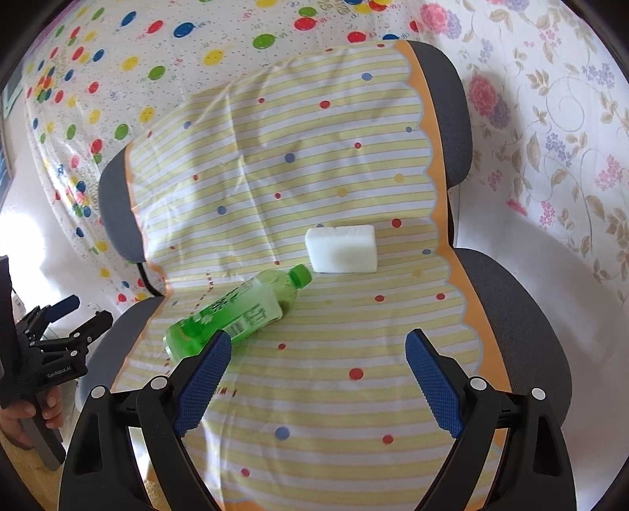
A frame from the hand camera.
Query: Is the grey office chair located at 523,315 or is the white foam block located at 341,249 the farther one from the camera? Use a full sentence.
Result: Comparing the white foam block located at 341,249 and the grey office chair located at 523,315, the more distant object is the white foam block.
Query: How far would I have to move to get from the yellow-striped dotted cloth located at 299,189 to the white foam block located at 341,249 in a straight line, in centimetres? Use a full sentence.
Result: The 3D distance between the yellow-striped dotted cloth located at 299,189 and the white foam block located at 341,249 comes to 11.1 cm.
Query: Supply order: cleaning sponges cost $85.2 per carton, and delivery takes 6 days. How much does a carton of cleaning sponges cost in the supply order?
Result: A carton of cleaning sponges costs $85.2.
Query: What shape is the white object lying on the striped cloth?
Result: A rounded rectangular block
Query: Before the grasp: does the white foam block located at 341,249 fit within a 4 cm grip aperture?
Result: No.
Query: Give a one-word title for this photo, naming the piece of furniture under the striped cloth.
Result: Chair
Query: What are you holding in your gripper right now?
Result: Nothing, the jaws are empty
